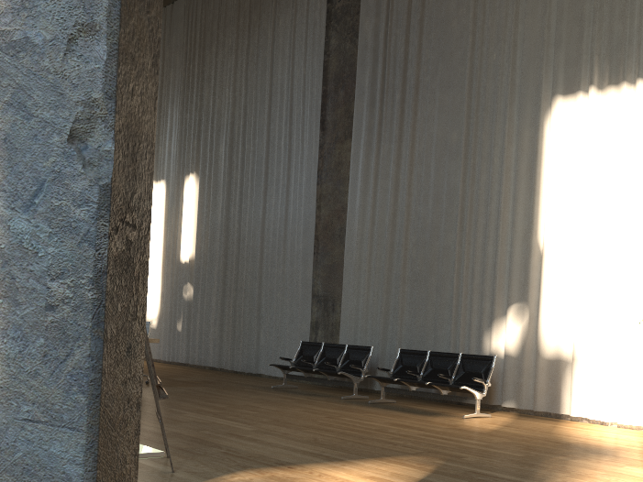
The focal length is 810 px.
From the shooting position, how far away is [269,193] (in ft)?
53.7

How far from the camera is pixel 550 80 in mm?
11591

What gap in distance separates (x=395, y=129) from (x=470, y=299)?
10.8ft

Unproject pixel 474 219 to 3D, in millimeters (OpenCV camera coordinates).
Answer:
(2311, -312, 12289)

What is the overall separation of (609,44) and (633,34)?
1.03 ft

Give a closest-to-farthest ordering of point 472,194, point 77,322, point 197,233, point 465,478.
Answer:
1. point 77,322
2. point 465,478
3. point 472,194
4. point 197,233

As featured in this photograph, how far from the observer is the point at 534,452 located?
7.53 m

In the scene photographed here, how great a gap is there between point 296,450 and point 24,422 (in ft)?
17.8

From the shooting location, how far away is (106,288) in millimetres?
1664

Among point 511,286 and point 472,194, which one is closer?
point 511,286

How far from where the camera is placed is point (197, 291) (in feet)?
59.3

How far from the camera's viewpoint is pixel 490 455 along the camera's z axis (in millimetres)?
7141

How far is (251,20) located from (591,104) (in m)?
8.77

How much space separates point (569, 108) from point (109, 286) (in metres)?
10.5

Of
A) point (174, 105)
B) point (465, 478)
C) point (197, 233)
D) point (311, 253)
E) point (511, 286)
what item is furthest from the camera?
point (174, 105)

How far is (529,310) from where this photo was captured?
36.9 feet

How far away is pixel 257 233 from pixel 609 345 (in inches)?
323

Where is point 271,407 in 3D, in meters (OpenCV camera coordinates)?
(-0.66, 2.17, 10.36)

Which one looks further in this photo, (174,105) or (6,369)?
(174,105)

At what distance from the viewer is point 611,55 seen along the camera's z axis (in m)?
10.8

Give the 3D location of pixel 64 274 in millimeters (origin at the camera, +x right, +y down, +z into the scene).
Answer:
(-524, 69, 1650)

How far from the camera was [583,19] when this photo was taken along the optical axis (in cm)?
1124

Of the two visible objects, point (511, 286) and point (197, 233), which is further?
point (197, 233)
